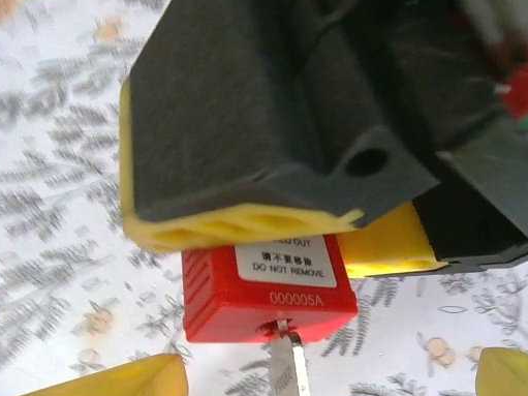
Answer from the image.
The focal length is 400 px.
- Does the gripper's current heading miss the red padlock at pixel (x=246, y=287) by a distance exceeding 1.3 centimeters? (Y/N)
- Y
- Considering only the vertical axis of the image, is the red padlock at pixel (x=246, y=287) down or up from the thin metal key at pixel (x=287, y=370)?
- up
